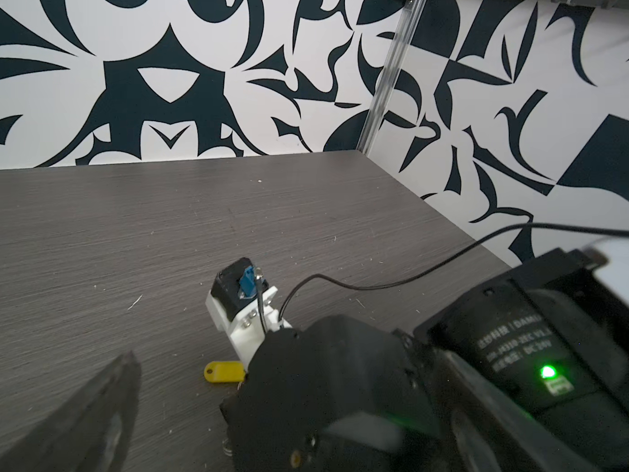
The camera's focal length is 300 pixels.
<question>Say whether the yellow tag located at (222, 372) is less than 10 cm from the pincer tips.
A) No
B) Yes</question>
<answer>A</answer>
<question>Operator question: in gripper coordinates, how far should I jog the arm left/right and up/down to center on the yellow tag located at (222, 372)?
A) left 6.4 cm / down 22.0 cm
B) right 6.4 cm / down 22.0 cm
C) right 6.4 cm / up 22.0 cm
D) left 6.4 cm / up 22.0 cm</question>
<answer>A</answer>
